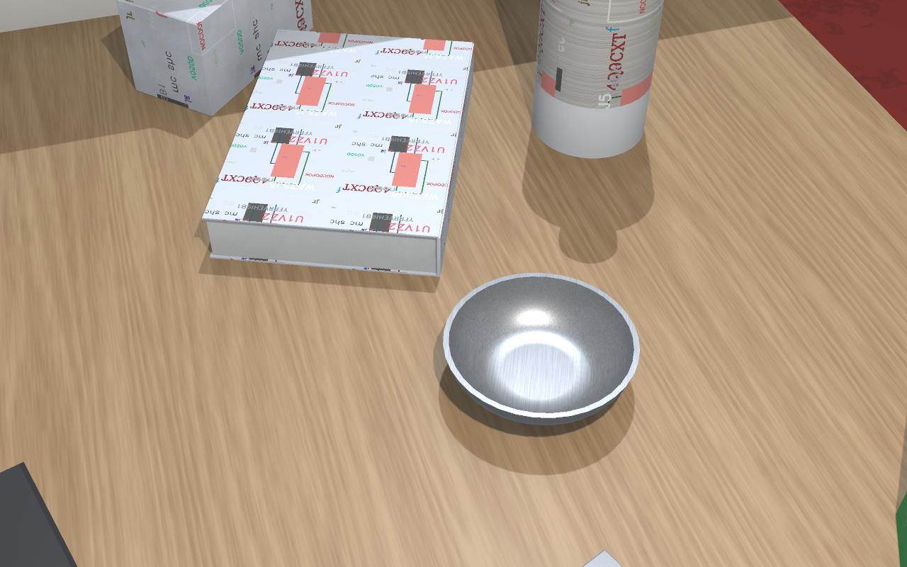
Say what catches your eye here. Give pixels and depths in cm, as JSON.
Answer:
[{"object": "book", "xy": [346, 154], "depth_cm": 70.2}]

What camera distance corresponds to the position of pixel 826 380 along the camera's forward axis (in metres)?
0.617

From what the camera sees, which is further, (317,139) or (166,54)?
(166,54)

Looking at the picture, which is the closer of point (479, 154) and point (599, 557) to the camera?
point (599, 557)

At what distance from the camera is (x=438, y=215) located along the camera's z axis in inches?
26.08

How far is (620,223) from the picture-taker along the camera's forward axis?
707 mm

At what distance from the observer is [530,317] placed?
25.08 inches

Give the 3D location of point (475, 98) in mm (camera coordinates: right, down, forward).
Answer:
(15, -129, 800)

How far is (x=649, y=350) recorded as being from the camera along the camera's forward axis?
63.2 centimetres

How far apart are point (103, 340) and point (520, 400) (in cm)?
23.3

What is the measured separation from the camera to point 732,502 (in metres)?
0.560

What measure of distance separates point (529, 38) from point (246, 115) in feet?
0.784

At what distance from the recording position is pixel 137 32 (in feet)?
2.502

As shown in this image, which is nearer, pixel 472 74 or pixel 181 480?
pixel 181 480

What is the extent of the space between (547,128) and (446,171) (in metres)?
0.098

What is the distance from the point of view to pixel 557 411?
59.4 cm

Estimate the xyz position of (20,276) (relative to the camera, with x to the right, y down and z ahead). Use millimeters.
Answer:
(-254, -4, 670)

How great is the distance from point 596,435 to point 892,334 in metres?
0.188
